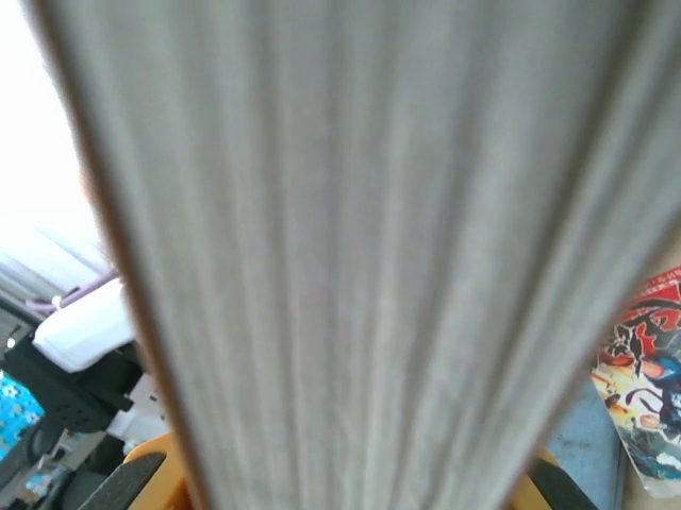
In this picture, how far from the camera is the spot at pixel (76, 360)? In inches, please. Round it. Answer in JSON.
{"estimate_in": 15}
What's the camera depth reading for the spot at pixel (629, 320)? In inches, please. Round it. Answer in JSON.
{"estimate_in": 16}
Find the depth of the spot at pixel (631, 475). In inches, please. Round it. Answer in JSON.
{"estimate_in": 13}
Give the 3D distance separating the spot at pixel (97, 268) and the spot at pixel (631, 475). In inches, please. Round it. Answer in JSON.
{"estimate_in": 24}
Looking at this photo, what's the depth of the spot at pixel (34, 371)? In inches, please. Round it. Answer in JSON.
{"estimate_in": 15}
